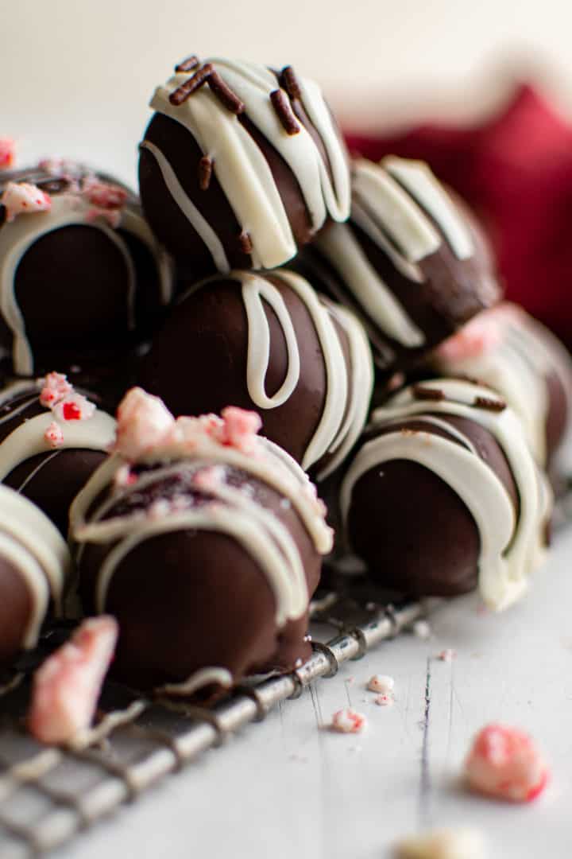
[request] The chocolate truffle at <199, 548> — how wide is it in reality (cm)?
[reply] 3.2
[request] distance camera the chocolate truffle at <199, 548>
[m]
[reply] 0.191
